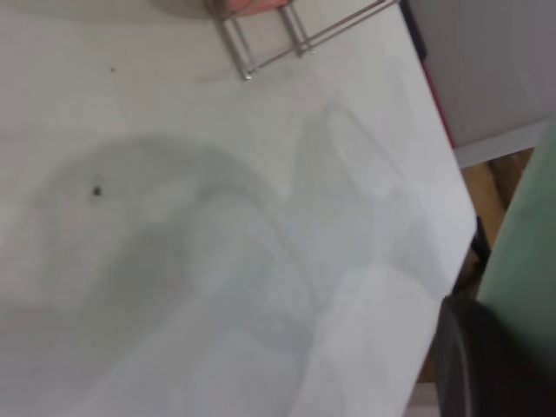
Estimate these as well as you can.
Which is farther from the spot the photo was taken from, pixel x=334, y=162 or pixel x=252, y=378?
Pixel x=334, y=162.

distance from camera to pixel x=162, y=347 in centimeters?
26.0 cm.

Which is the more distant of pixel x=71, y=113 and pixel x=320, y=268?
Pixel x=320, y=268.

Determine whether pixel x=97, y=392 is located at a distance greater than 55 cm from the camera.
No.

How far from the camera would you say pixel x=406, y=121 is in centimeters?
59.2 cm.

